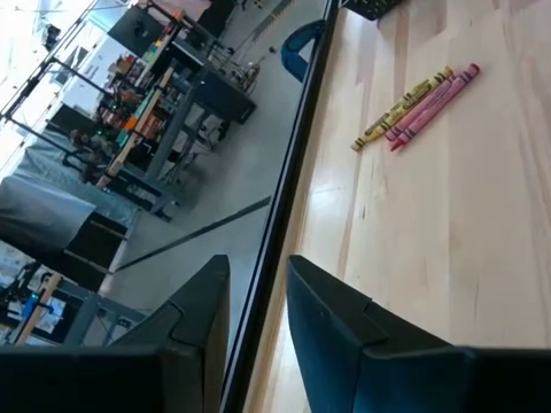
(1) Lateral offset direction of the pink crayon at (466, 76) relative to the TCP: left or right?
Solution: right
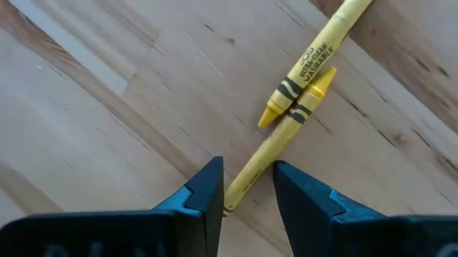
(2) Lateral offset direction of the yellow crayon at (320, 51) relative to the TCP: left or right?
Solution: right
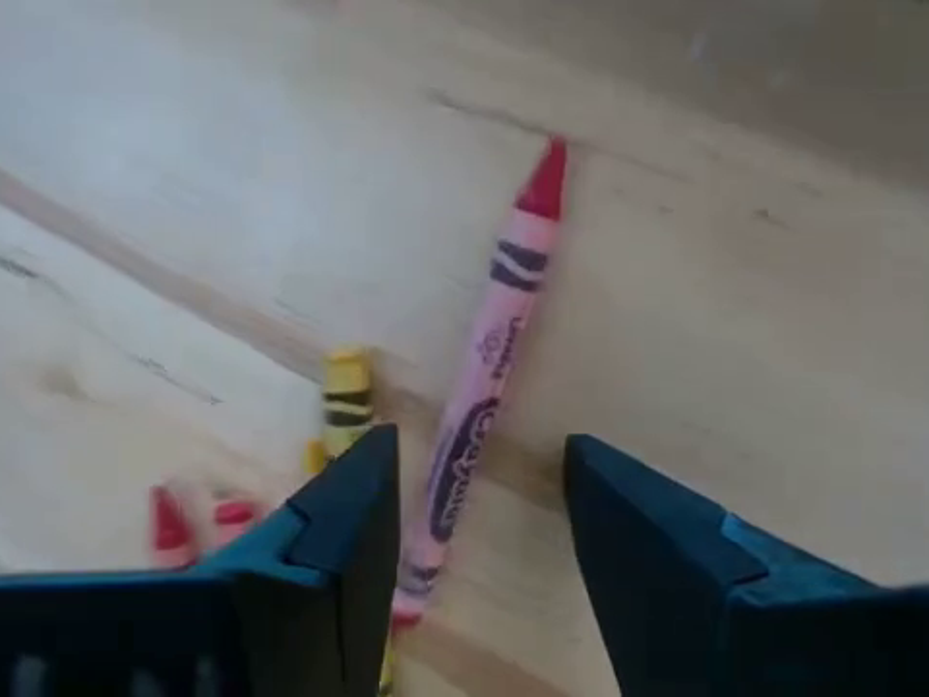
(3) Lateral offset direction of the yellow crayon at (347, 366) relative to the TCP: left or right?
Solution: left
